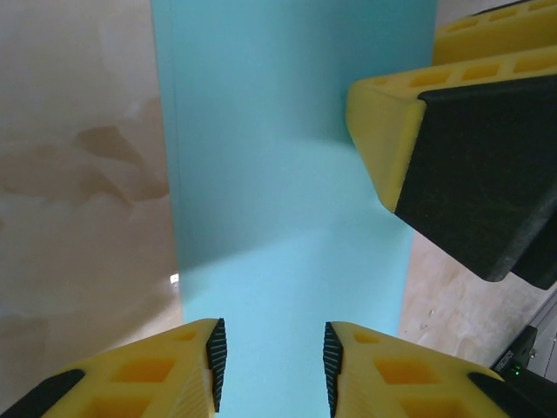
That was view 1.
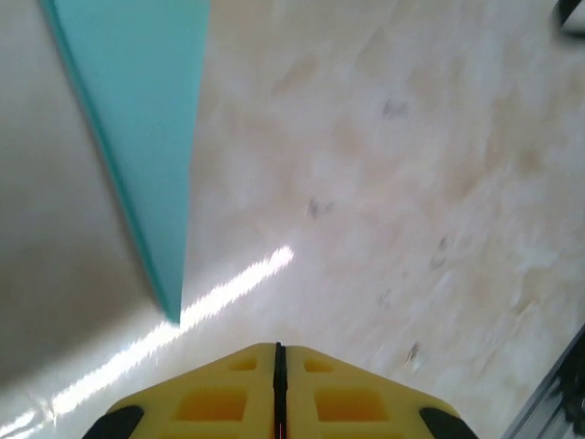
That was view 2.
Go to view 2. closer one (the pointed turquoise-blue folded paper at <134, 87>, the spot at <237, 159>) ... The pointed turquoise-blue folded paper at <134, 87>
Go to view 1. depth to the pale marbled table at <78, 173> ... 7.9 centimeters
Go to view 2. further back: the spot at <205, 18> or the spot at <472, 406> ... The spot at <472, 406>
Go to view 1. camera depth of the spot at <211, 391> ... 8.3 centimeters
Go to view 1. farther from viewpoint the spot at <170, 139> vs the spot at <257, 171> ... The spot at <257, 171>
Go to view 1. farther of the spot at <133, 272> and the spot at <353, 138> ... The spot at <353, 138>
